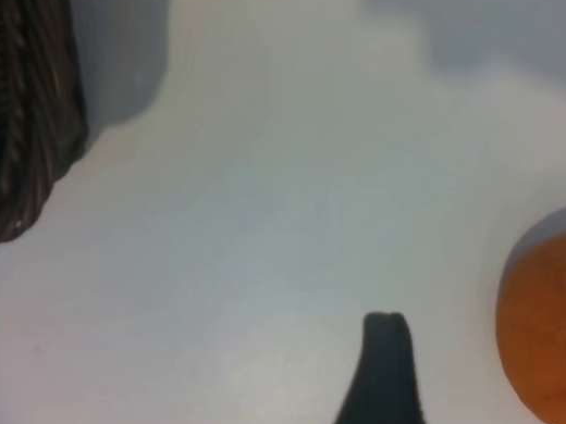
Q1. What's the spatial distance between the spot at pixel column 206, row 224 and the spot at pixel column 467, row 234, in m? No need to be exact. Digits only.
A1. 0.12

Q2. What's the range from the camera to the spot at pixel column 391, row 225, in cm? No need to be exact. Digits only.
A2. 26

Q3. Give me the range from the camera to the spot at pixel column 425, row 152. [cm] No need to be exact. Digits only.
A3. 25

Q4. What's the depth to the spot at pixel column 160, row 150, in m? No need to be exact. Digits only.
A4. 0.27

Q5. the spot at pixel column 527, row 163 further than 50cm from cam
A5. No.

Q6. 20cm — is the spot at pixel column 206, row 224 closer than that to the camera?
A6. No.

